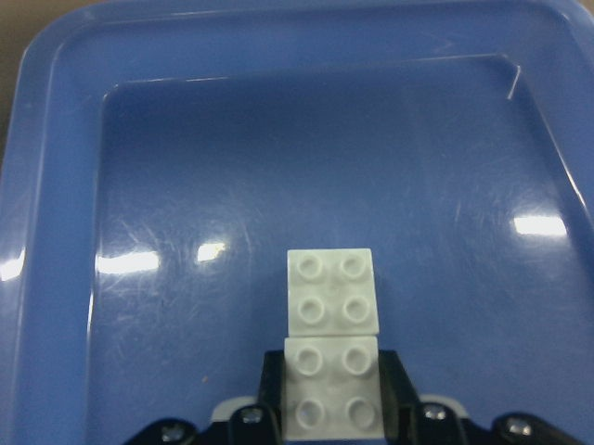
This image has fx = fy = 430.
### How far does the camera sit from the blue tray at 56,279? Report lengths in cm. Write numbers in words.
Sixteen centimetres.

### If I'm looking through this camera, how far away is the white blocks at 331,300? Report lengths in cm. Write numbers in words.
Fifteen centimetres.

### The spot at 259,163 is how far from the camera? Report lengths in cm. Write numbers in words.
Twenty centimetres.

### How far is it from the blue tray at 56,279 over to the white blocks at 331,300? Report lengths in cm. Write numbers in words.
Ten centimetres.

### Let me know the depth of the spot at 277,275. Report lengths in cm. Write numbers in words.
Eighteen centimetres.

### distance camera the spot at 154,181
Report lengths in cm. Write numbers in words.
Twenty centimetres.

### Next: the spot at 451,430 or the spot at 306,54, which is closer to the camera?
The spot at 451,430.

